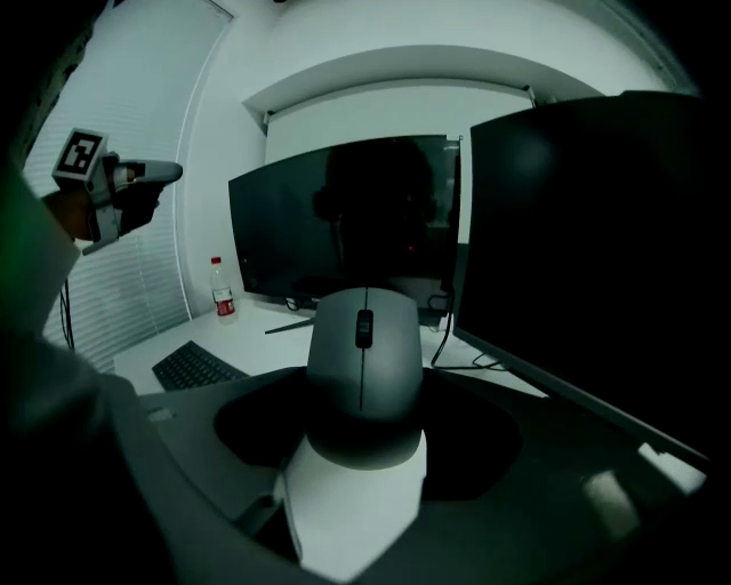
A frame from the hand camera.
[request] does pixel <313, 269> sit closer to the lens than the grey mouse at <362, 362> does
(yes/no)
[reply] no
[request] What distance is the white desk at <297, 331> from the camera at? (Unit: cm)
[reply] 46.3
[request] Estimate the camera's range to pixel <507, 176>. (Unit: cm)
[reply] 14.5
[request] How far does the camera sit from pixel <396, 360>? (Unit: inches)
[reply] 3.0
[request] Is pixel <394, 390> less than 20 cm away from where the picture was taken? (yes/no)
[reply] yes
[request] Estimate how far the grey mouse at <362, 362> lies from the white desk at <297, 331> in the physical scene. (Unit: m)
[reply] 0.445
